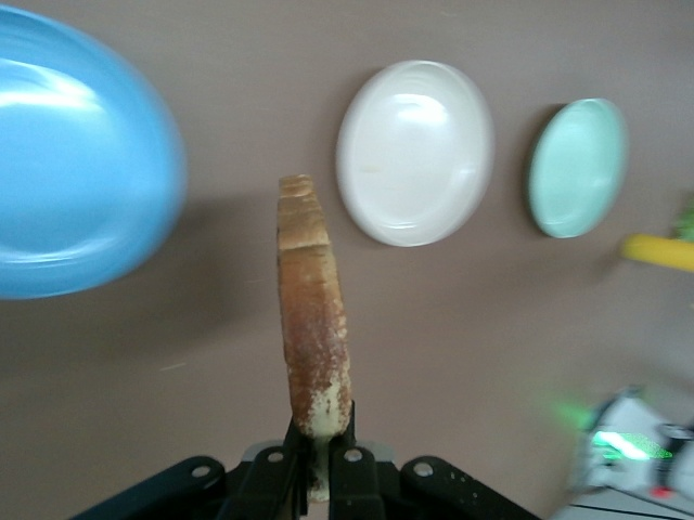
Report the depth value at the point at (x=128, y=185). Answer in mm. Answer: 341
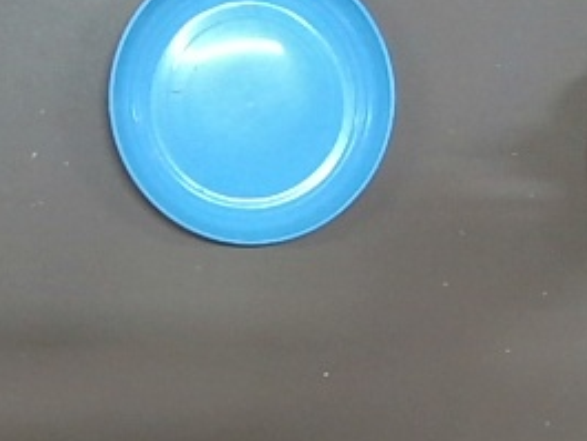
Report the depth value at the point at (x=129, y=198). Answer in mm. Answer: 608
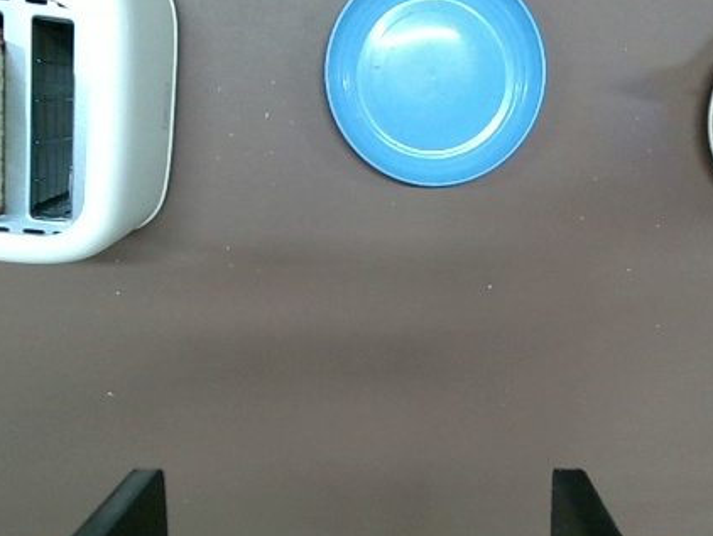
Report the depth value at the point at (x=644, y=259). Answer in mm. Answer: 657
